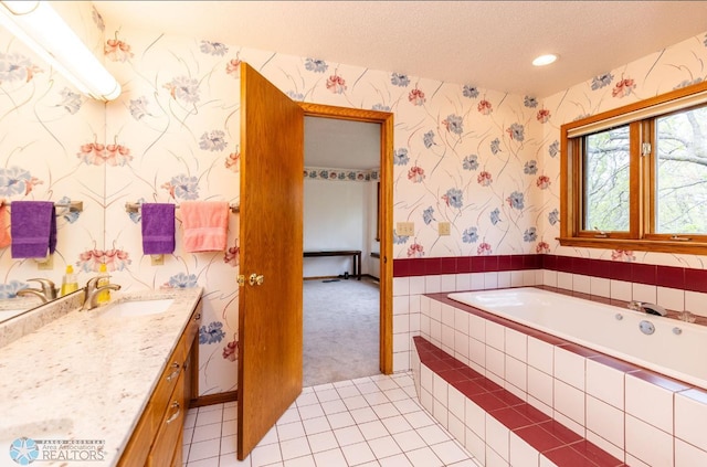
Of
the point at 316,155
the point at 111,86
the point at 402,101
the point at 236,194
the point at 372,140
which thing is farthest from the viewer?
the point at 316,155

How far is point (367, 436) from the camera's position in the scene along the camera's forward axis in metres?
1.66

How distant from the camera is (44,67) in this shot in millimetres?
1231

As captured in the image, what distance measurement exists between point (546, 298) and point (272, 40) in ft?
8.32

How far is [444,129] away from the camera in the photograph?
2.43 m

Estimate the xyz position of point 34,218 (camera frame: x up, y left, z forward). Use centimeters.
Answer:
(6, 125, 125)

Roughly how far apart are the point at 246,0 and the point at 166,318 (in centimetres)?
148

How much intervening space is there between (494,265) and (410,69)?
165 cm

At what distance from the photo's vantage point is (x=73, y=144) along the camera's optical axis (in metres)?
1.49

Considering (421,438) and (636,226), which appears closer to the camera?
(421,438)

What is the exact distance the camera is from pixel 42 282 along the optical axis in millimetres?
1263

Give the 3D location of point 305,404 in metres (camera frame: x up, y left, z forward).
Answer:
(-1.06, 0.30, 1.97)

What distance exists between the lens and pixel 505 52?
76.9 inches

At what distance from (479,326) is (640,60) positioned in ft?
6.55

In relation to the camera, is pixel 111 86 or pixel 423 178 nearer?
pixel 111 86

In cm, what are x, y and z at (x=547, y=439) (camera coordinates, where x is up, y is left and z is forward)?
(-84, -79, 129)

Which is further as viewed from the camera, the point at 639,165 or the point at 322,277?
the point at 322,277

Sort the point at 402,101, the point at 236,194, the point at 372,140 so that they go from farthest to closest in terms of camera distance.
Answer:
the point at 372,140 > the point at 402,101 > the point at 236,194

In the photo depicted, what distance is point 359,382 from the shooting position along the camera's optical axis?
2.23 metres

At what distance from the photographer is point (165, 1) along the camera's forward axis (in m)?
1.52

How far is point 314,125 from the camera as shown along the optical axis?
139 inches

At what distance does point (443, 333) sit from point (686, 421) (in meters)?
1.25

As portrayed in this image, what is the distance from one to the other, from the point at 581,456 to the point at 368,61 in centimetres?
230
